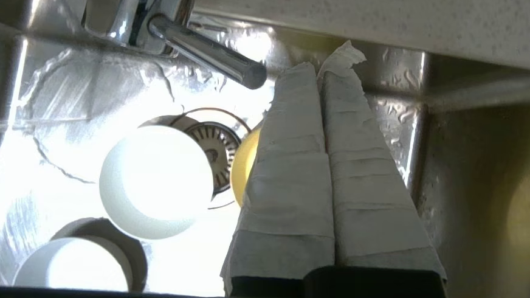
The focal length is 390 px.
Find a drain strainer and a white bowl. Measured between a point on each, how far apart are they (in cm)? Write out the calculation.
Drain strainer: at (217, 149), depth ≈ 44.8 cm
White bowl: at (155, 182), depth ≈ 44.4 cm
Offset across the image ≈ 7.9 cm
Depth offset = 44.8 - 44.4 = 0.4 cm
Total distance = √(offset across the image² + depth offset²) = √(7.9² + 0.4²) = 7.9 cm
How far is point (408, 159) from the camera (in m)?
0.45
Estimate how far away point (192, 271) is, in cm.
45.3
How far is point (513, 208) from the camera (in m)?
0.28
